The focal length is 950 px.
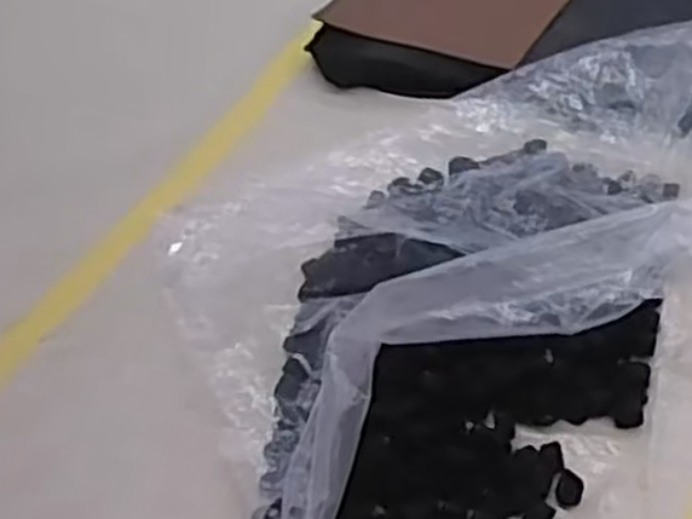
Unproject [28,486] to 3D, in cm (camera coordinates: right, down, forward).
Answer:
(-15.6, 11.7, 50.7)

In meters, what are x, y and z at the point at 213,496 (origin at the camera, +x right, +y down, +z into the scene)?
(-0.061, 0.115, 0.466)

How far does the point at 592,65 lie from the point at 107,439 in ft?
1.105

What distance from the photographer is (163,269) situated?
1.848 feet

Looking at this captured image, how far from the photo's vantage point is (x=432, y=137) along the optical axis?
582 mm

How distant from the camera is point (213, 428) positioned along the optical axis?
479 millimetres

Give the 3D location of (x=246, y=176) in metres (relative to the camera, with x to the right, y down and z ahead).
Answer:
(-0.055, -0.048, 0.596)

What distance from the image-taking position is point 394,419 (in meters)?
0.470

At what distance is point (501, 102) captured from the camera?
0.576m

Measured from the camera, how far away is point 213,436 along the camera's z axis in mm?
476

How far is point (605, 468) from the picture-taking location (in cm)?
43.6

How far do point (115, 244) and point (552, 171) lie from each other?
0.265m

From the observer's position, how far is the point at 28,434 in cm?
52.8

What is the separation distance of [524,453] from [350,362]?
11.2 cm

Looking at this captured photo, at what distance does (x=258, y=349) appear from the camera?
20.25 inches
